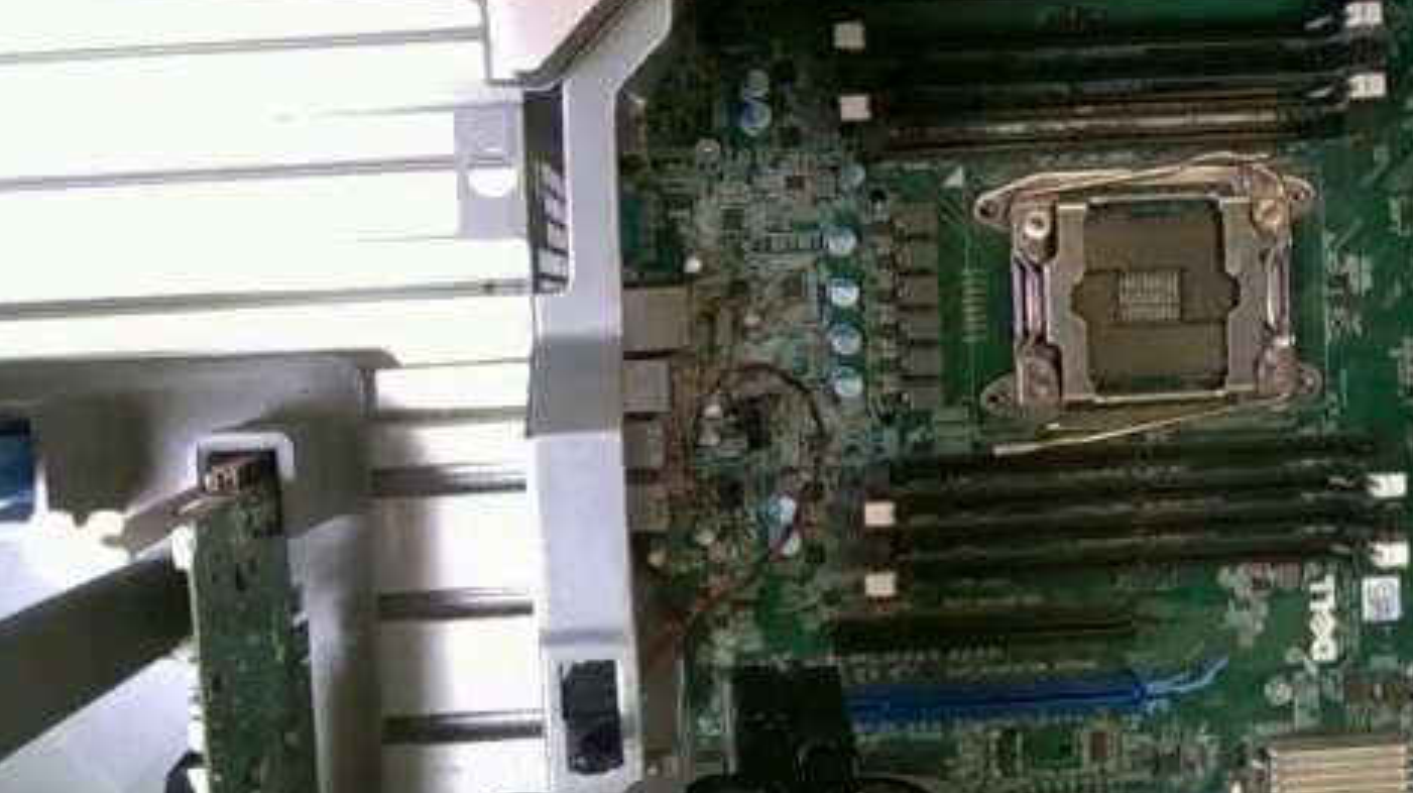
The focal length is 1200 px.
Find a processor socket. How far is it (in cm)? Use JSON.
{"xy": [1151, 270], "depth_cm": 35.2}
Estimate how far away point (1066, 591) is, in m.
0.356
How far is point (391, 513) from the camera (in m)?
0.375
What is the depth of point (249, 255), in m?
0.374
